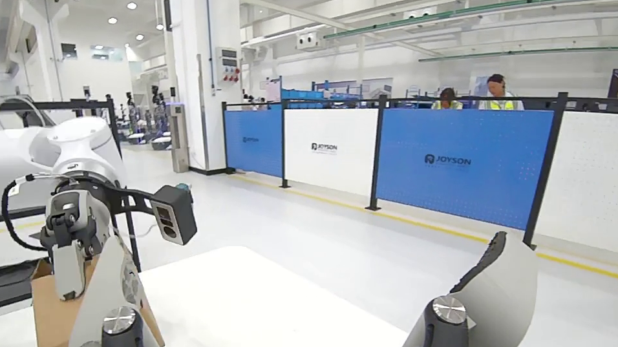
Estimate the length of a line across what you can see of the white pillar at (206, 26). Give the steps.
True span ≈ 83.8 cm
Edges: (172, 28), (239, 26)
Span in the image = sqrt((239 - 172)^2 + (28 - 26)^2) = 67 px
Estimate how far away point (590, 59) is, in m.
3.911
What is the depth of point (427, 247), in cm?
231.3
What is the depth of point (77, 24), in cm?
520.1
